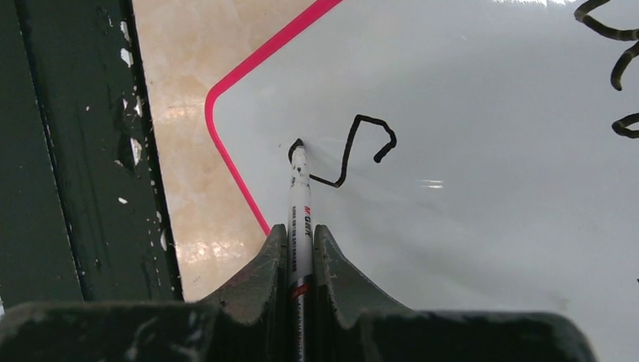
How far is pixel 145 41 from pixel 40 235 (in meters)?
0.15

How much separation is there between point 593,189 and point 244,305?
0.12 m

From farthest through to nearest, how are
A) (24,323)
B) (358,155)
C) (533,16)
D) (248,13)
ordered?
1. (248,13)
2. (358,155)
3. (533,16)
4. (24,323)

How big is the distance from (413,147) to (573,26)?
0.214ft

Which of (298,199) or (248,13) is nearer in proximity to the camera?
(298,199)

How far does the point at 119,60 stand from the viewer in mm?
234

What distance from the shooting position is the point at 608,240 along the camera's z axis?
12.5cm

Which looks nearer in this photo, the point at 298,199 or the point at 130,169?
the point at 298,199

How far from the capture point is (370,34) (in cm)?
13.9

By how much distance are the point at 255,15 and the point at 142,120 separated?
10.3cm

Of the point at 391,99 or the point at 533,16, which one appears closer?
the point at 533,16

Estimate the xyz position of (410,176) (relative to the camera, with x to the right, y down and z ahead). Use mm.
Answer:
(39, -2, 158)

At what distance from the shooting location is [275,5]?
0.24m

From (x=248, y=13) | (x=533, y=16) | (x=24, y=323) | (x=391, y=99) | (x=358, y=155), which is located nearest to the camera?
(x=24, y=323)

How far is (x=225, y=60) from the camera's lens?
0.793 feet

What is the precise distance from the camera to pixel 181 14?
234mm

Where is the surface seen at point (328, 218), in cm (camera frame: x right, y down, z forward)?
(0.5, 2.1, 20.0)

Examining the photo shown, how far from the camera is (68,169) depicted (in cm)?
24.1

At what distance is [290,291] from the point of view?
0.08 meters

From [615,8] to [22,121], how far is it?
30.1 centimetres

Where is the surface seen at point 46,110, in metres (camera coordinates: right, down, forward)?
(-0.178, -0.046, 0.233)

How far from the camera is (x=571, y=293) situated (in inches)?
5.52

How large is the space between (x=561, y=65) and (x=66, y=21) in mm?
268
